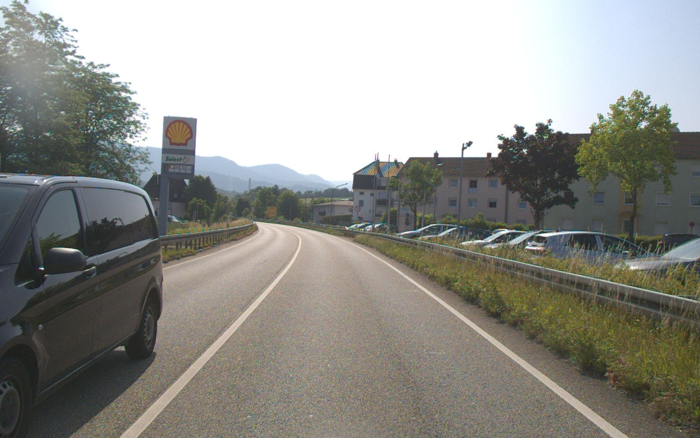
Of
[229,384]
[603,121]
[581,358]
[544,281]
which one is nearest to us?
[229,384]

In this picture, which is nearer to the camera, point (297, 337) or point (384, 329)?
point (297, 337)

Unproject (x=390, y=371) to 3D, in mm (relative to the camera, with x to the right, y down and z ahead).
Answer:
(418, 1508, 6789)

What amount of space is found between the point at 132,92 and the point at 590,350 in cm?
7209

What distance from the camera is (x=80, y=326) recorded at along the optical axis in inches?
217

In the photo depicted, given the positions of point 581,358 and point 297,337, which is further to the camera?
point 297,337

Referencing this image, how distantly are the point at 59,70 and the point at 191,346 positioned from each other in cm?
5731

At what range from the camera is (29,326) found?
15.2 feet

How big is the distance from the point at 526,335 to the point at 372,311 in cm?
305

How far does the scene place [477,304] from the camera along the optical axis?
40.7 ft

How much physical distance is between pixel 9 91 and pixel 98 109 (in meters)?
17.4

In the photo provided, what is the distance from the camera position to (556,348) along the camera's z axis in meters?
7.95

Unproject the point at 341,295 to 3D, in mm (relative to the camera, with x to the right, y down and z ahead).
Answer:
(-169, 1526, 13717)

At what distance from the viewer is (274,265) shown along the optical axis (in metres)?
22.6

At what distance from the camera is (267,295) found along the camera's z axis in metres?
13.5

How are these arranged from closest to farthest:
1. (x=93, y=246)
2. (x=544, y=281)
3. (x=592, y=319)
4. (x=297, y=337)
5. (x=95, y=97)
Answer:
(x=93, y=246) → (x=592, y=319) → (x=297, y=337) → (x=544, y=281) → (x=95, y=97)

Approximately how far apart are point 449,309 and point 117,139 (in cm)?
6525

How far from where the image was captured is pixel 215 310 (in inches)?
442

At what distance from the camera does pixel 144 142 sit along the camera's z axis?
68.4 m

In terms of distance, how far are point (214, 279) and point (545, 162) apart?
117 ft

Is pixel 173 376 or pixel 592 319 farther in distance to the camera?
pixel 592 319

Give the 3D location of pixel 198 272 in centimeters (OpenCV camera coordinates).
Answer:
(-443, 149, 1928)

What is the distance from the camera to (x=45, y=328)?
4751 mm
